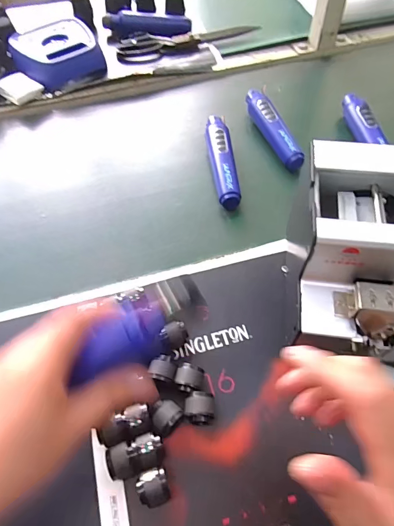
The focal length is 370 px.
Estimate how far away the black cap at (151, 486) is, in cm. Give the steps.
Opposite edges: (147, 470), (157, 507)
True size: about 3.3 cm
Size in pixels = sqrt((157 - 147)^2 + (507 - 470)^2) = 38 px
Distance = focal length * true size / size in pixels = 370 * 3.3 / 38 = 32.1 cm
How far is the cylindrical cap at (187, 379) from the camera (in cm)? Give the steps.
Opposite edges: (174, 377), (204, 377)
True size: about 3.1 cm
Size in pixels = 204 - 174 = 30 px
Distance = focal length * true size / size in pixels = 370 * 3.1 / 30 = 38.2 cm
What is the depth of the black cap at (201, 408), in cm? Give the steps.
Opposite edges: (199, 391), (199, 424)
True size: about 3.3 cm
Size in pixels = 424 - 391 = 33 px
Distance = focal length * true size / size in pixels = 370 * 3.3 / 33 = 37.0 cm
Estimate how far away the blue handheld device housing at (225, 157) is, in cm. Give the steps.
Opposite edges: (213, 115), (231, 212)
True size: about 14.7 cm
Size in pixels = sqrt((231 - 213)^2 + (212 - 115)^2) = 99 px
Distance = focal length * true size / size in pixels = 370 * 14.7 / 99 = 54.9 cm
